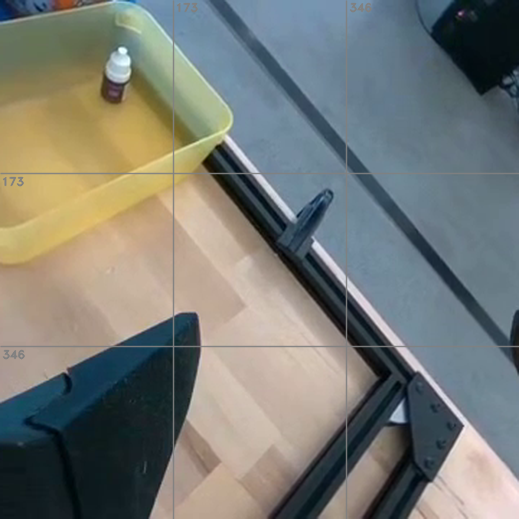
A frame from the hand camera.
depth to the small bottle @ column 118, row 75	35.1 cm
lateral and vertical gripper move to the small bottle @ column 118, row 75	left: 16.4 cm / up: 6.0 cm
